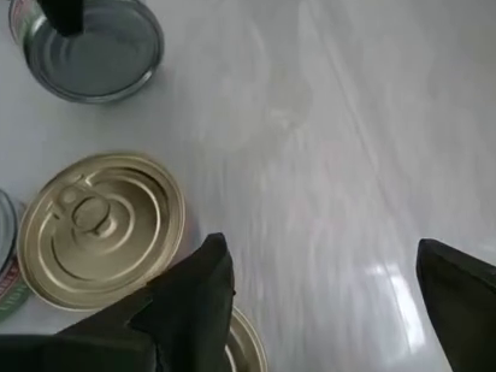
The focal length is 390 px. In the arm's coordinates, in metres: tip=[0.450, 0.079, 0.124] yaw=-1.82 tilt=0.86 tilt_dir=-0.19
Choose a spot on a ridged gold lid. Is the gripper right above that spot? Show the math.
Ridged gold lid: pixel (100, 228)
Where the gripper would land: (327, 321)
Offset right in the picture ≈ -0.115 m
Offset up in the picture ≈ 0.040 m
Picture right, in the arm's axes = (cos(yaw), sin(yaw)) = (cos(-1.82), sin(-1.82)) = (-0.247, -0.969)
Picture up, in the arm's axes = (-sin(yaw), cos(yaw)) = (0.969, -0.247)
Move = offset right × picture right + offset up × picture up = -0.115 × (-0.247, -0.969) + 0.040 × (0.969, -0.247) = (0.067, 0.102) m
New position = tip + move = (0.450, 0.079) + (0.067, 0.102) = (0.517, 0.181) m
Length of the move = √(0.067² + 0.102²) = 0.122 m
Lined up (within 0.02 m)? 0.122 ≥ 0.02, so no
